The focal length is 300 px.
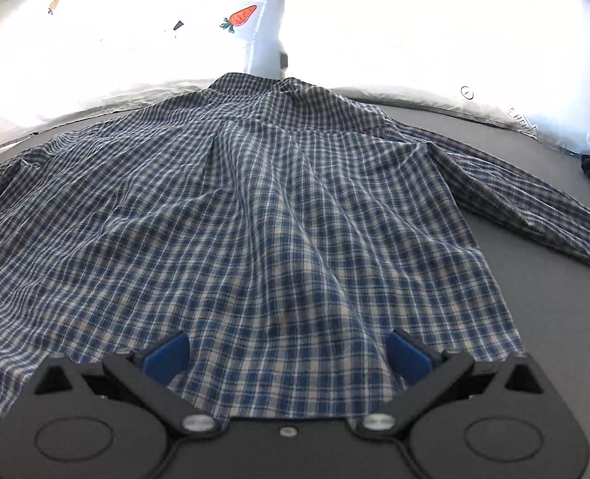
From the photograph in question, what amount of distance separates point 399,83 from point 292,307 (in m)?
0.517

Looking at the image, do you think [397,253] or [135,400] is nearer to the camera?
[135,400]

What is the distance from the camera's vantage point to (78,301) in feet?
0.515

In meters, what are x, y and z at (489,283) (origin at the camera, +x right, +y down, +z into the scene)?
(0.120, 0.026, 0.159)

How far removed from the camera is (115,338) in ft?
0.473

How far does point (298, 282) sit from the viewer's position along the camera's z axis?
6.00 inches

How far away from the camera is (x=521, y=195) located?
0.815ft

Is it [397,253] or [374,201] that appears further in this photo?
[374,201]

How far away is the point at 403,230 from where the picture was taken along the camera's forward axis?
0.659 feet

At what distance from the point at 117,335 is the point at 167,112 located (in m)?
0.407

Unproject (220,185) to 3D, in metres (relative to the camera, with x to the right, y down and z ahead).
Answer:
(-0.067, -0.049, 0.269)

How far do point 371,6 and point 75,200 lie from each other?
524 mm

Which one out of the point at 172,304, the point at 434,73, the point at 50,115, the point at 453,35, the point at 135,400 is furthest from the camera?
the point at 50,115

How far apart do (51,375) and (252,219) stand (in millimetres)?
149

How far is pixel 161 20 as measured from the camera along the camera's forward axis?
43.4 cm

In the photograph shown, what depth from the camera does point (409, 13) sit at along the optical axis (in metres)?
0.397

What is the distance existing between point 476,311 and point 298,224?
4.77 inches

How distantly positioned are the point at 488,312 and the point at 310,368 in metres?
0.110

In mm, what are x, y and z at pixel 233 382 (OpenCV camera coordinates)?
(-28, 65, 128)

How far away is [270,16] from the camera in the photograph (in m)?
0.433

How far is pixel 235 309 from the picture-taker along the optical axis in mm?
162

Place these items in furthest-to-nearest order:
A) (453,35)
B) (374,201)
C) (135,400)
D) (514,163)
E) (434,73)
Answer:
(434,73) → (453,35) → (514,163) → (374,201) → (135,400)

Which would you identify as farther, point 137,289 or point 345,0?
point 345,0
